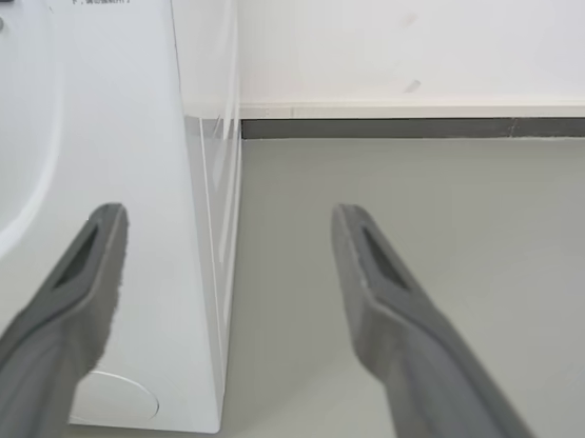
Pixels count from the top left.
What's the camera depth reading for the spot at pixel (562, 236) in metres? Number only.
0.816
What's the camera depth reading for the spot at pixel (249, 51) in metres? Number only.
0.888
What's the camera depth reading for the spot at pixel (139, 71) in metres? Number only.
0.267
What's the camera depth reading for the spot at pixel (217, 376) in metres? Number only.
0.492
What's the camera depth reading for the spot at pixel (35, 185) in metres? Number only.
0.328
What's the camera depth reading for the spot at pixel (549, 3) in metres? Number only.
0.840
Depth estimate for the spot at pixel (584, 298), please. I need it in metres. Number only.
0.728
What's the straight distance from the spot at pixel (217, 376) over to the spot at pixel (35, 185) in metres? Number only.
0.257
